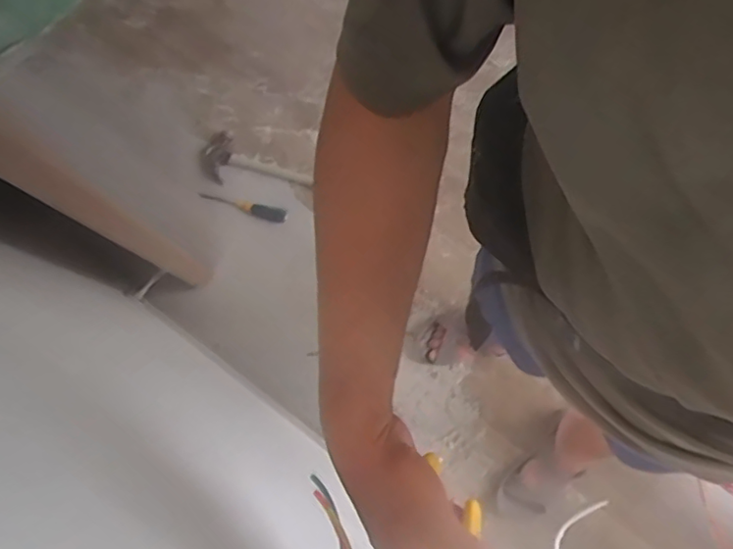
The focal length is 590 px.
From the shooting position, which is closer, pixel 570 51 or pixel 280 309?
pixel 570 51

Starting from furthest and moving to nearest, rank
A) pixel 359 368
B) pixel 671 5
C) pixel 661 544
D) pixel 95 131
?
pixel 95 131 → pixel 661 544 → pixel 359 368 → pixel 671 5

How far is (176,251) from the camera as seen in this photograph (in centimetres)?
149.6

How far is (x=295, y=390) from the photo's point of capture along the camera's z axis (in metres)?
1.311

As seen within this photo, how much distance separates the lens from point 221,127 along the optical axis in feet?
4.724

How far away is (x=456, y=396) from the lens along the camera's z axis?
127.0 cm

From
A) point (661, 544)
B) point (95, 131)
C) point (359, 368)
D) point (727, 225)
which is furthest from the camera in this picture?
point (95, 131)

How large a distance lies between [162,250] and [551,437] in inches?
39.21

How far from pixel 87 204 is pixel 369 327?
1113mm

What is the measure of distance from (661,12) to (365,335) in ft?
0.769

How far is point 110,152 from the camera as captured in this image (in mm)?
1374

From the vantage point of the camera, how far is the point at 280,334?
4.341ft

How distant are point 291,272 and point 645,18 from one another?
3.822 ft

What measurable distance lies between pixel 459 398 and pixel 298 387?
0.353 m

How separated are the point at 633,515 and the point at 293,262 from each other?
87.9 centimetres

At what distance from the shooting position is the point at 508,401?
4.129 ft

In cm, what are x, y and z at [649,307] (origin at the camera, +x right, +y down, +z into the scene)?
(14.0, 1.6, 29.1)

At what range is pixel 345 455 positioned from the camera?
36.5 cm

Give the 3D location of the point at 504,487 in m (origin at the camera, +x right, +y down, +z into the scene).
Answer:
(0.282, 0.436, 1.202)

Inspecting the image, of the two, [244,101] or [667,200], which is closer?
[667,200]

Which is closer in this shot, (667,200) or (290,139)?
(667,200)

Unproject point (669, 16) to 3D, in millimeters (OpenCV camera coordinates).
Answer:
(103, -87, 198)

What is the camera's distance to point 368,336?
369 mm
